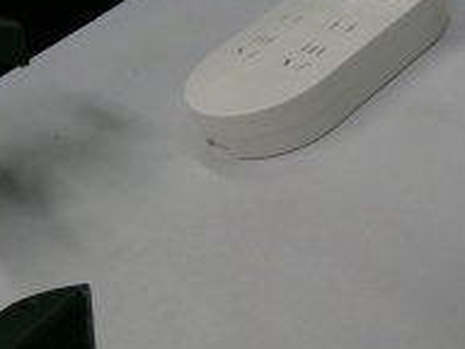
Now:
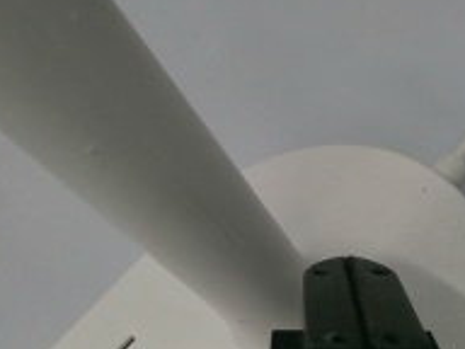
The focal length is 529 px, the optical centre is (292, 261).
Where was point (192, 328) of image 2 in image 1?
[318, 4]
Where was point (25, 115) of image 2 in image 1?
out of view
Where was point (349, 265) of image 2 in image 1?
out of view
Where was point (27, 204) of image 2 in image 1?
[185, 37]
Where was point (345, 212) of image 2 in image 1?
out of view
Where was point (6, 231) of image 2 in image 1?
[173, 48]
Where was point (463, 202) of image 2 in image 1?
out of view
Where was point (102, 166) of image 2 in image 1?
out of view
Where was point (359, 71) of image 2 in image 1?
out of view
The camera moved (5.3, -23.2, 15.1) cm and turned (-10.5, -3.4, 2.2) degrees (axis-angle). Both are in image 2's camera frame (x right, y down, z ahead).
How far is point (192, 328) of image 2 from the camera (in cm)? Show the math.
Same point in image 1: (318, 4)
Lens distortion: small
Corrected for the turn = (318, 4) rotated by (10.5, 3.4, -2.2) degrees = (341, -132)
Disparity in y = -132 - 328 = -460 px
Pixels from centre = -132 - 261 = -393 px
Depth = (focal length × move down - pixels from centre × move ahead) / disparity = (529 × (-23.2) - (-393) × 15.1) / (-460) = (-12272.8 - (-5934.3)) / (-460) = -6338.5 / (-460) = 13.8 cm
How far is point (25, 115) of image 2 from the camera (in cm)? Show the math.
Same point in image 1: out of view, so can't triangulate
Depth by eye ≈ 6.3 cm
